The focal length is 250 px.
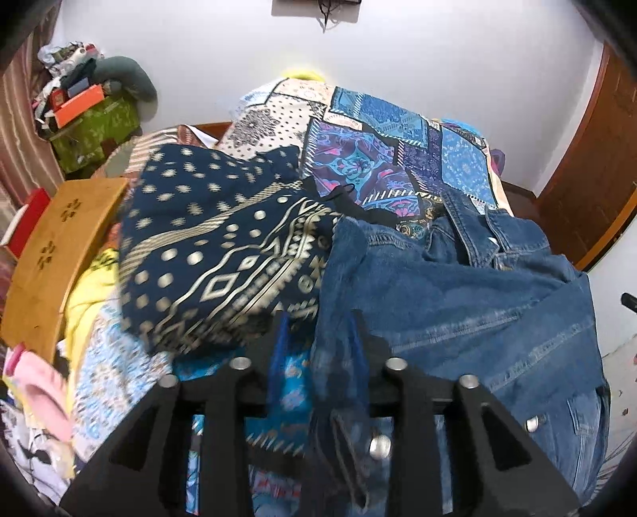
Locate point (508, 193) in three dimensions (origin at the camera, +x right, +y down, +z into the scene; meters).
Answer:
(1.571, -0.522, 1.552)

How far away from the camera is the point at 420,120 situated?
53.0 cm

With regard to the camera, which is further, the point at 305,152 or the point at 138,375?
the point at 305,152

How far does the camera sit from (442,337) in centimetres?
20.3

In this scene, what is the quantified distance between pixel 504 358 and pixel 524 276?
0.10 m

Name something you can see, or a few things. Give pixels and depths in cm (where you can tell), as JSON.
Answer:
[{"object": "patchwork bedspread", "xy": [390, 151], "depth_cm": 47.5}, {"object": "blue denim jacket", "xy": [457, 302], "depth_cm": 21.5}, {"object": "wooden board", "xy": [52, 254]}]

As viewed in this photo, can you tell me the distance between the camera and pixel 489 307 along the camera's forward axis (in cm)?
21.4

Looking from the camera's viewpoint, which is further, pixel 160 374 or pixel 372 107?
pixel 372 107

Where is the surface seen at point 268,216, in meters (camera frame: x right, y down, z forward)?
(-0.044, -0.035, 0.208)

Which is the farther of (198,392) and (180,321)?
(180,321)

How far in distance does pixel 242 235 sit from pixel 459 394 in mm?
179

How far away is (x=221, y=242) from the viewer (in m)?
0.17

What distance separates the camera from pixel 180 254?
0.15m

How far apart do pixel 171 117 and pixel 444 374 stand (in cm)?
164.2

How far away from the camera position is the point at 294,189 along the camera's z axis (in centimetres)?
26.6

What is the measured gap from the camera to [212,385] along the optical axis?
63 millimetres

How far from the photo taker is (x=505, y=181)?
1.55 meters

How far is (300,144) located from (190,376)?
0.41 meters
